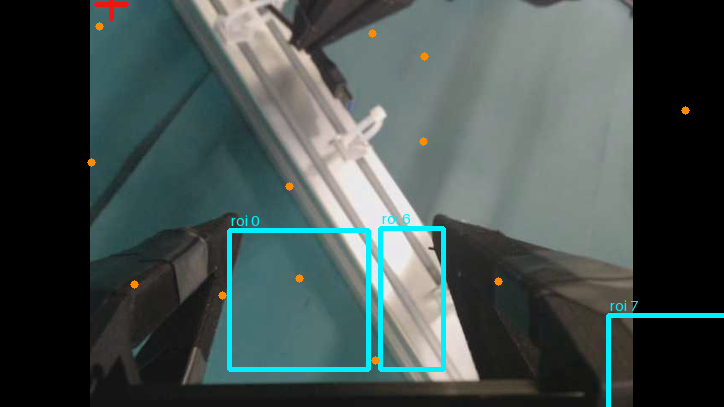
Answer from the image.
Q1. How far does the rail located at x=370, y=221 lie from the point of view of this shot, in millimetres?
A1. Approximately 357 mm.

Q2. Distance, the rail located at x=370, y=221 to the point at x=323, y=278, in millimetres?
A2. Approximately 49 mm.

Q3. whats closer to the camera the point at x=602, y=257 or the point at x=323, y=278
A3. The point at x=323, y=278.

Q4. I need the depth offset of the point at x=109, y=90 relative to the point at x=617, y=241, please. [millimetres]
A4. Approximately -122 mm.

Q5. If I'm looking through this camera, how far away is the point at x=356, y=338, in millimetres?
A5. Approximately 349 mm.

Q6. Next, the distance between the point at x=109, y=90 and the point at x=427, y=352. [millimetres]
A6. Approximately 266 mm.

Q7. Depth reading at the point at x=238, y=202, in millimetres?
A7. Approximately 356 mm.

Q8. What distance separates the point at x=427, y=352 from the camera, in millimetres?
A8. Approximately 336 mm.

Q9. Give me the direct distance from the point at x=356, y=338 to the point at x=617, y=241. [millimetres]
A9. Approximately 270 mm.

